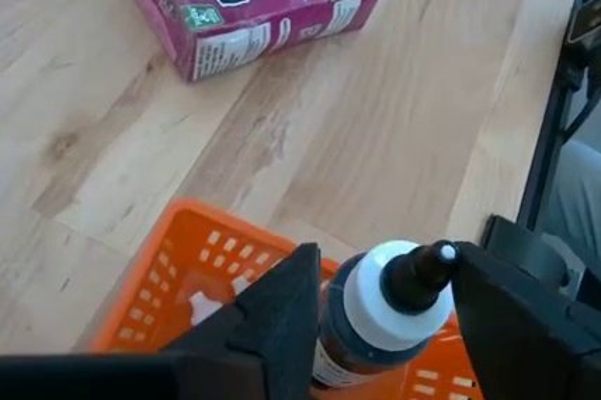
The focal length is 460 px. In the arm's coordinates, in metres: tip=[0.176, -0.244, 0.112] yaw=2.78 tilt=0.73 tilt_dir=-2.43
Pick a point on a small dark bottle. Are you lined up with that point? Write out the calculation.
Small dark bottle: at (378, 315)
Spot straight below the gripper: (382, 257)
Offset right in the image ≈ 0.001 m
Offset up in the image ≈ -0.014 m
Image right, in the arm's axes = (cos(yaw), sin(yaw)) = (cos(2.78), sin(2.78)) = (-0.935, 0.354)
Image up, in the arm's axes = (-sin(yaw), cos(yaw)) = (-0.354, -0.935)
Move = offset right × image right + offset up × image up = 0.001 × (-0.935, 0.354) + (-0.014) × (-0.354, -0.935) = (0.004, 0.013) m
Goal = tip + move = (0.176, -0.244) + (0.004, 0.013) = (0.180, -0.231) m
Length of the move = √(0.004² + 0.013²) = 0.014 m
Lined up (within 0.02 m)? 0.014 < 0.02, so yes
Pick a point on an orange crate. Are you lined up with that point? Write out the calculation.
Orange crate: at (191, 289)
Spot straight below the gripper: (382, 257)
Offset right in the image ≈ -0.034 m
Offset up in the image ≈ -0.004 m
Image right, in the arm's axes = (cos(yaw), sin(yaw)) = (cos(2.78), sin(2.78)) = (-0.935, 0.354)
Image up, in the arm's axes = (-sin(yaw), cos(yaw)) = (-0.354, -0.935)
Move = offset right × image right + offset up × image up = -0.034 × (-0.935, 0.354) + (-0.004) × (-0.354, -0.935) = (0.033, -0.008) m
Goal = tip + move = (0.176, -0.244) + (0.033, -0.008) = (0.209, -0.252) m
Length of the move = √(0.033² + (-0.008)²) = 0.034 m
Lined up (within 0.02 m)? 0.034 ≥ 0.02, so no
